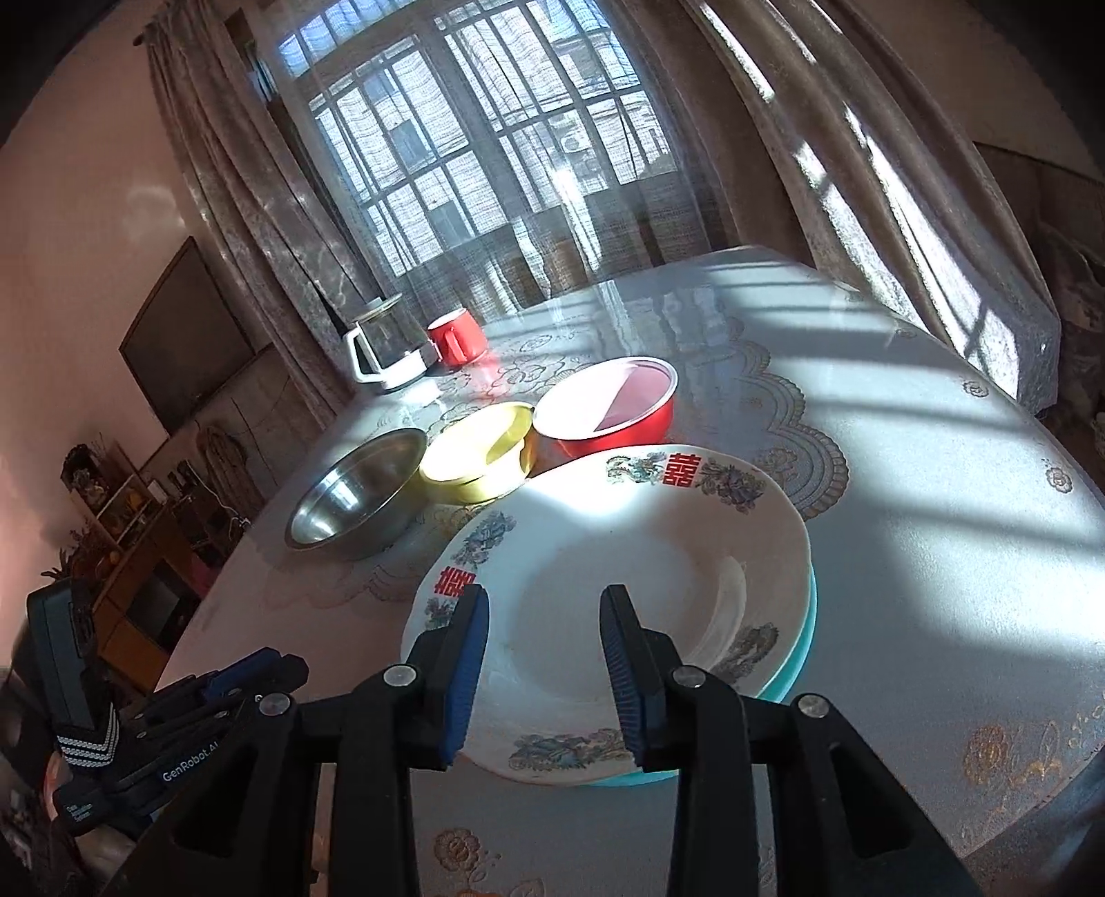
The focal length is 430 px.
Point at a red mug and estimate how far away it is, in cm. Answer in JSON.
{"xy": [458, 337], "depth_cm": 71.2}
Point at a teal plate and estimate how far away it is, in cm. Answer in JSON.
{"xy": [802, 656], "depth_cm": 15.3}
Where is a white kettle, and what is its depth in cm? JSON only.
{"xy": [384, 346], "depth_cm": 78.3}
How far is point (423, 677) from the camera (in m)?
0.08
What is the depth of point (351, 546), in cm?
36.3
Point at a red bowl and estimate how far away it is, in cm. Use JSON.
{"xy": [608, 408], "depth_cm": 39.4}
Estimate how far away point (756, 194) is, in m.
0.75
